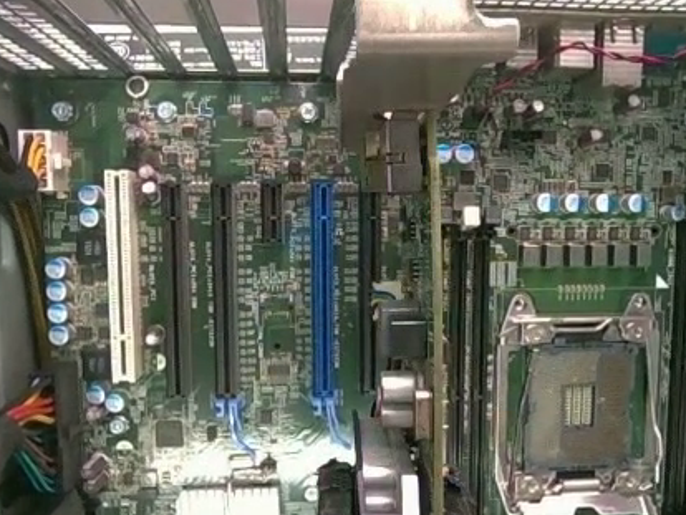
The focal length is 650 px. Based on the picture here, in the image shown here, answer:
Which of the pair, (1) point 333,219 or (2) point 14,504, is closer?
(2) point 14,504

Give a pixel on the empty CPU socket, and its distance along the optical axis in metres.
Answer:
[572, 403], 0.290 metres

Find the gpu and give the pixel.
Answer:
[431, 380]

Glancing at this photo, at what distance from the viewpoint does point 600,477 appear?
29.2 centimetres

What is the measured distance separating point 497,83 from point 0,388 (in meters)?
0.233

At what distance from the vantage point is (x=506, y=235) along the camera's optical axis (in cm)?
28.4

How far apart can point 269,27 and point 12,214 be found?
0.129 m

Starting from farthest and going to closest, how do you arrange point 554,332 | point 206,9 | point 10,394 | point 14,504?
point 554,332, point 10,394, point 14,504, point 206,9

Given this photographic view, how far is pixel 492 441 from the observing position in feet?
0.945

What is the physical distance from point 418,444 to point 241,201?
16.4cm

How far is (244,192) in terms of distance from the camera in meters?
0.275

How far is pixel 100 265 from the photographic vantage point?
27.1 centimetres

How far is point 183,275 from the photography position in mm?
274

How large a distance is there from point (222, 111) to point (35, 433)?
0.146 meters

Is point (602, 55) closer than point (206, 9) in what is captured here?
No

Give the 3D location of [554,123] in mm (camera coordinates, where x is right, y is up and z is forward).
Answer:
(92, 58, 284)

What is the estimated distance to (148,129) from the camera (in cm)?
27.2

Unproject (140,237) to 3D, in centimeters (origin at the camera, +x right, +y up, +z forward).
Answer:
(-8.4, 0.8, 27.2)

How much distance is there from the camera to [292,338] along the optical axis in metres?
0.280
